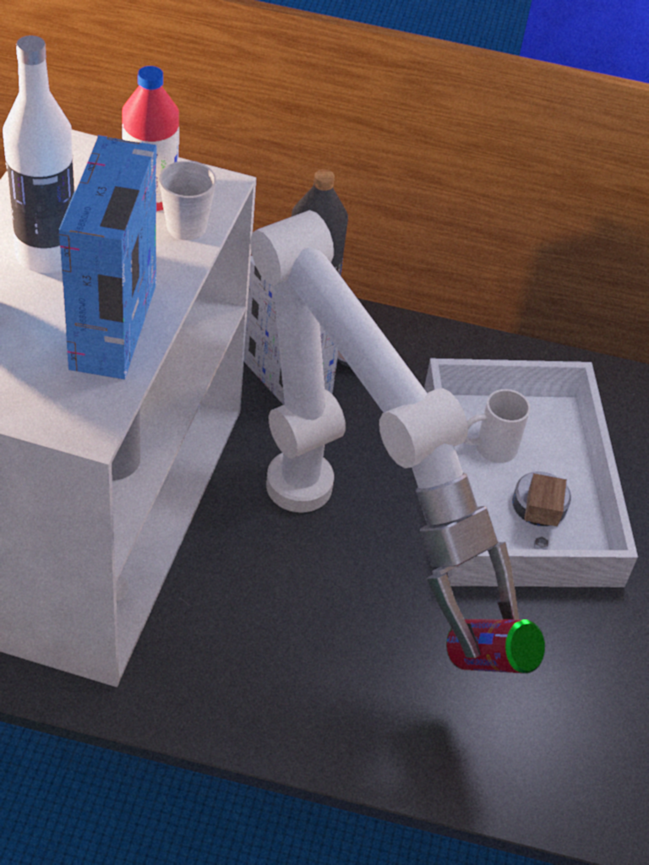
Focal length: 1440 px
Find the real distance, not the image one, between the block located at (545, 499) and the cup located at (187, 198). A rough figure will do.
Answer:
approx. 2 feet
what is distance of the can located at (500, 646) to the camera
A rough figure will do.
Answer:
approx. 6 feet
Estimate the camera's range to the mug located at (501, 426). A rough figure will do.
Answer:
approx. 7 feet
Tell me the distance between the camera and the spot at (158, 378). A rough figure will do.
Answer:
approx. 6 feet
